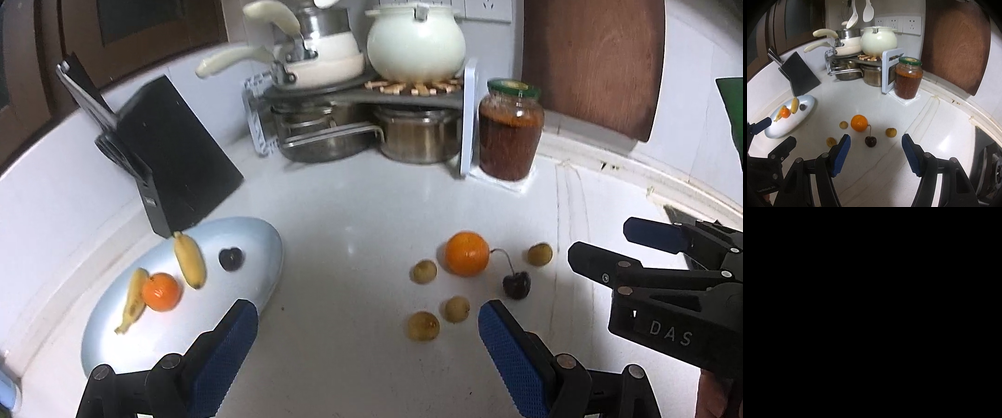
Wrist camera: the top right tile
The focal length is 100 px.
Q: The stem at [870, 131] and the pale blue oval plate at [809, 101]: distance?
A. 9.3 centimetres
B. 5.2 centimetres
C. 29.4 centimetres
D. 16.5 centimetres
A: C.
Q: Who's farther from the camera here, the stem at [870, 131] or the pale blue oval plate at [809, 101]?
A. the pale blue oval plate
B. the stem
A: A.
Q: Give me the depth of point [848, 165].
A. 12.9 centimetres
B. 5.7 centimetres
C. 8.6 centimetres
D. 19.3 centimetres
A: D.
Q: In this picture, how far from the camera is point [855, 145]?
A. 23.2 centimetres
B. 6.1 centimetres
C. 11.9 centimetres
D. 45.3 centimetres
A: A.
